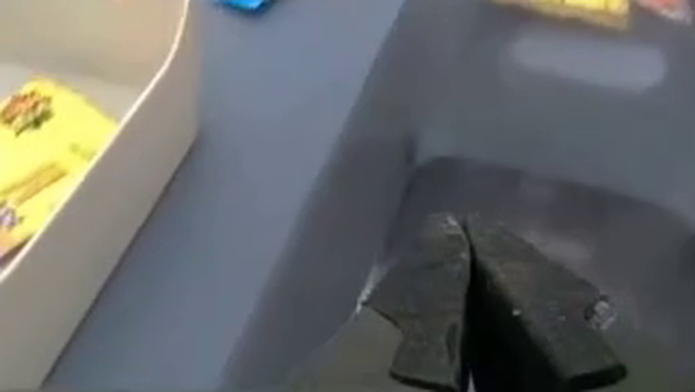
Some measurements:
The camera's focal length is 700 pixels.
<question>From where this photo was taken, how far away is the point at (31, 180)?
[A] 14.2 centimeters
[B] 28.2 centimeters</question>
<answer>[B] 28.2 centimeters</answer>
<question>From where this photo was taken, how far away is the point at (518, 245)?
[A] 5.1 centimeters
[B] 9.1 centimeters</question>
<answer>[B] 9.1 centimeters</answer>
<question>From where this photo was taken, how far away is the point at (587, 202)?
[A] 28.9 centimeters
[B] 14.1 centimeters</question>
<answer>[A] 28.9 centimeters</answer>
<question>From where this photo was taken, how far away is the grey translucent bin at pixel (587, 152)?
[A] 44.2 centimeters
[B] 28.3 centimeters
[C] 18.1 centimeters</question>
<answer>[B] 28.3 centimeters</answer>
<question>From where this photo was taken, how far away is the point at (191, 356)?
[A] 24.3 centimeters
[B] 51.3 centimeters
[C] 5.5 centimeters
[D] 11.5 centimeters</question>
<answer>[A] 24.3 centimeters</answer>
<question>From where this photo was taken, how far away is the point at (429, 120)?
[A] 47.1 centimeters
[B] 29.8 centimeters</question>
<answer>[B] 29.8 centimeters</answer>
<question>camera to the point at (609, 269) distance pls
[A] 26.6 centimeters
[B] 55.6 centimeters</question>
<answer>[A] 26.6 centimeters</answer>
